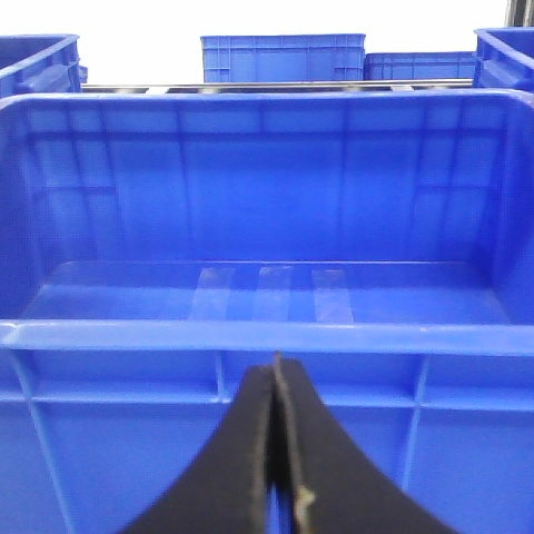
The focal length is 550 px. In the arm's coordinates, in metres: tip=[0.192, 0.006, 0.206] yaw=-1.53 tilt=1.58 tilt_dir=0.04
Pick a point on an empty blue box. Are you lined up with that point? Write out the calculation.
Empty blue box: at (267, 333)
Going straight down, the gripper lands at: (281, 483)
Error right in the image ≈ -0.003 m
Error up in the image ≈ 0.065 m
Image right, in the arm's axes = (cos(yaw), sin(yaw)) = (cos(-1.53), sin(-1.53)) = (0.041, -0.999)
Image up, in the arm's axes = (-sin(yaw), cos(yaw)) = (0.999, 0.041)
Move = error right × image right + error up × image up = -0.003 × (0.041, -0.999) + 0.065 × (0.999, 0.041) = (0.065, 0.006) m
Target = tip + move = (0.192, 0.006) + (0.065, 0.006) = (0.257, 0.012) m
Length of the move = √(0.065² + 0.006²) = 0.065 m
Lined up (within 0.02 m)? 0.065 ≥ 0.02, so no
